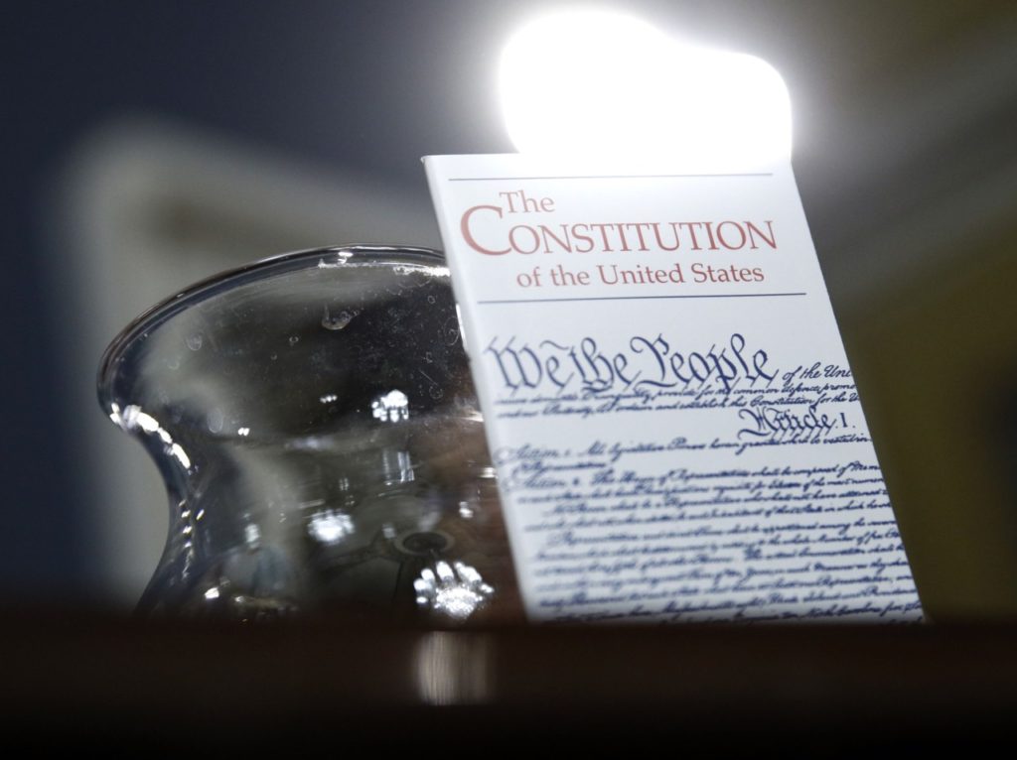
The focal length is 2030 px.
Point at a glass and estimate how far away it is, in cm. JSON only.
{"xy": [315, 444], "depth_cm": 48.3}
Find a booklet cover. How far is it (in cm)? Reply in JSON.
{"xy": [664, 394], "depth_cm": 47.3}
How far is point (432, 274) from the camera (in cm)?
50.2
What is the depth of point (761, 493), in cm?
46.9
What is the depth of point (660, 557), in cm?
44.9
